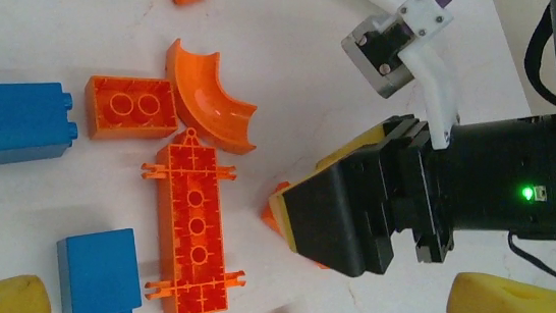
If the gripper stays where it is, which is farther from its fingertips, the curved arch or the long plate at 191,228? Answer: the curved arch
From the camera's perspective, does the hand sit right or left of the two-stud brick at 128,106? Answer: right
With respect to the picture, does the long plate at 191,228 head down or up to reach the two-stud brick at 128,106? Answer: up
